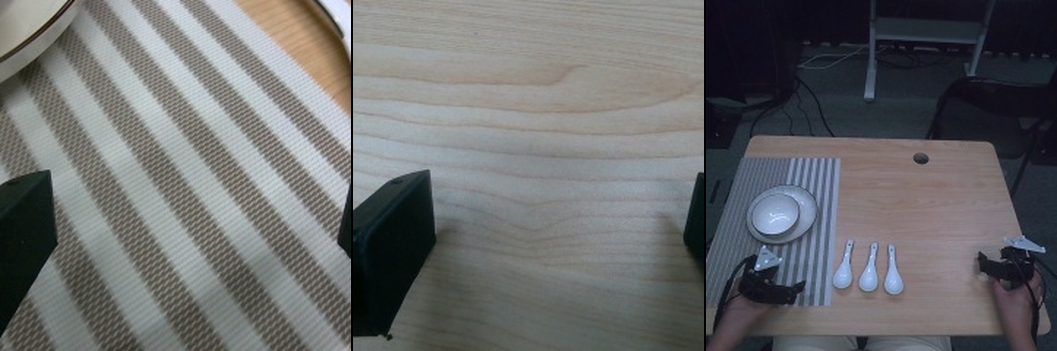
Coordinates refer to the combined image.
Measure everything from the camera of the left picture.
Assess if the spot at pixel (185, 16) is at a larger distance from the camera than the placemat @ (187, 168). yes
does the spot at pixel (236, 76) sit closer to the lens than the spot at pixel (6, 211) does no
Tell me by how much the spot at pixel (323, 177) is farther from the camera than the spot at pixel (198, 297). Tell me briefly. The spot at pixel (323, 177) is farther by 2.4 centimeters.
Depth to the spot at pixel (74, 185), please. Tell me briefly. I'd say 12.1 centimeters.
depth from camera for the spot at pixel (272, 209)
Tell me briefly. The spot at pixel (272, 209) sits about 12.5 centimeters away.
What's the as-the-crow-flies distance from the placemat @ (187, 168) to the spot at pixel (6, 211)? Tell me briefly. Roughly 7.4 centimeters in a straight line.
